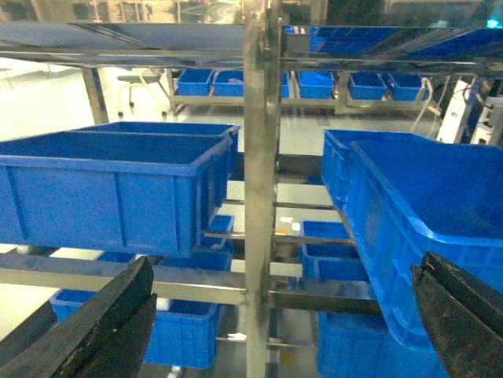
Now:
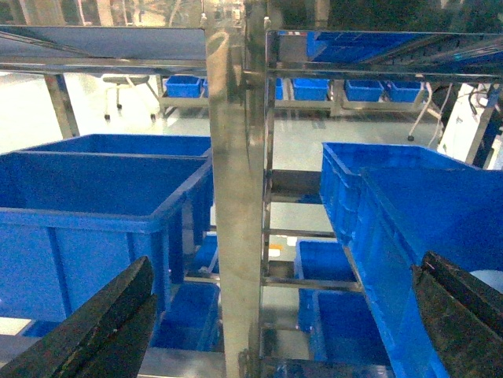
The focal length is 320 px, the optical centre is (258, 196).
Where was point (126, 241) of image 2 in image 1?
[172, 183]
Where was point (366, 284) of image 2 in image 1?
[355, 232]
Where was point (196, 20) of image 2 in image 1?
[238, 19]
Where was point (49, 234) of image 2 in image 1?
[114, 178]
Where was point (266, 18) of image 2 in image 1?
[279, 18]
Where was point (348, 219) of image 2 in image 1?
[343, 187]
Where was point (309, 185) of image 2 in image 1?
[311, 168]
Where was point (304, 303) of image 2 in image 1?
[307, 270]
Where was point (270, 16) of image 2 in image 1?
[282, 16]
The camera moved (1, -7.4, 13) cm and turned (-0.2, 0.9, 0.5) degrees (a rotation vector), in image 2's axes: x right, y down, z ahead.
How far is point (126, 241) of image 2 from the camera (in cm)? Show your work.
Match in image 1: (172, 183)
Lens distortion: small
With the camera's turn undone = (172, 183) rotated by (0.2, -0.9, -0.5) degrees = (166, 183)
Disparity in y = 183 - 241 = -58 px
Pixels from centre = 183 - 196 = -13 px
Depth = (focal length * move down - pixels from centre * move ahead) / disparity = (320 * (-7.4) - (-13) * 13) / (-58) = (-2368 - (-169)) / (-58) = -2199 / (-58) = 37.9 cm
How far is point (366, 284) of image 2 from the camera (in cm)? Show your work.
Match in image 1: (355, 232)
Lens distortion: small
With the camera's turn undone = (355, 232) rotated by (0.2, -0.9, -0.5) degrees = (350, 230)
Disparity in y = 230 - 284 = -54 px
Pixels from centre = 230 - 196 = 34 px
Depth = (focal length * move down - pixels from centre * move ahead) / disparity = (320 * (-7.4) - 34 * 13) / (-54) = (-2368 - 442) / (-54) = -2810 / (-54) = 52.0 cm
